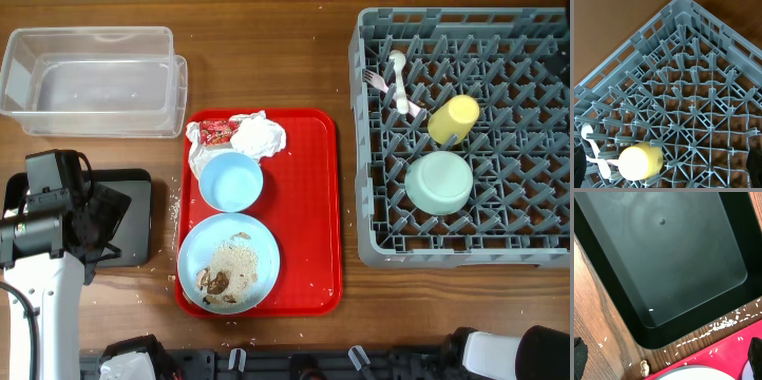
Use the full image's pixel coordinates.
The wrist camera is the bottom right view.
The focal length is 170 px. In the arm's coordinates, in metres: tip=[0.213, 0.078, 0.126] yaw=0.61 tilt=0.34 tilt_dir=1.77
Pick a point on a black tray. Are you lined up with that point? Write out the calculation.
Black tray: pixel (667, 254)
Spot straight below the gripper: (652, 297)
Error right in the picture: about 0.020 m
Error up in the picture: about 0.057 m
Picture right, in the arm's axes = (cos(yaw), sin(yaw)) = (cos(0.61), sin(0.61)) = (0.820, 0.573)
Picture up, in the arm's axes = (-sin(yaw), cos(yaw)) = (-0.573, 0.820)
Move = error right * picture right + error up * picture up = 0.020 * (0.820, 0.573) + 0.057 * (-0.573, 0.820) = (-0.016, 0.058) m
Goal = tip + move = (0.213, 0.078) + (-0.016, 0.058) = (0.197, 0.136) m
Distance to move = sqrt((-0.016)^2 + 0.058^2) = 0.060 m
Lined up (within 0.02 m)? 0.060 >= 0.02, so no
